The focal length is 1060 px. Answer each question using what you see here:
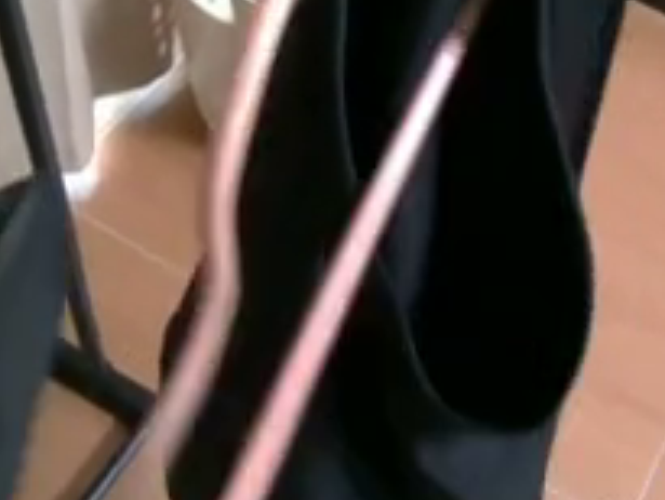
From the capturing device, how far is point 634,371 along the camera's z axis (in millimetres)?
1296

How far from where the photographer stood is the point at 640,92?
5.169 ft

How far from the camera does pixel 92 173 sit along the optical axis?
1.421m

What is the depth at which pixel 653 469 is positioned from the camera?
4.001 feet

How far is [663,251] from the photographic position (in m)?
1.405

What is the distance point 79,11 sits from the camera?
4.012 ft

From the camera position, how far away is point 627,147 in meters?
1.511
